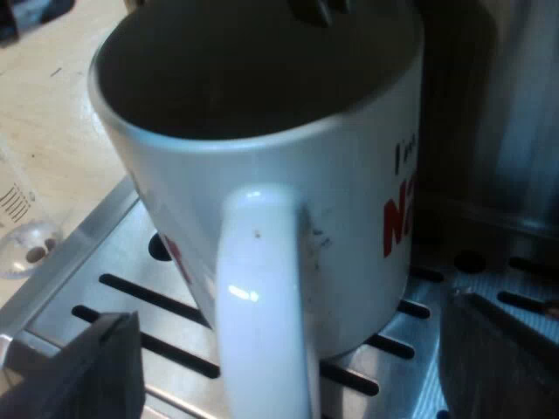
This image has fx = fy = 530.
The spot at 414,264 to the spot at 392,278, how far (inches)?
1.2in
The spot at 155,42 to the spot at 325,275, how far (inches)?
3.2in
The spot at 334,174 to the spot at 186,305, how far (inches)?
3.9in
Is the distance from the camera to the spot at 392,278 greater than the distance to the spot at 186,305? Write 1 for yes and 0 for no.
0
